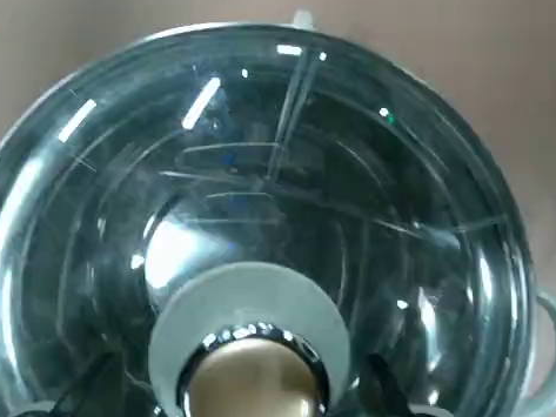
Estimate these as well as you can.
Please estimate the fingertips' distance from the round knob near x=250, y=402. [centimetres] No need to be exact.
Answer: Around 3 cm
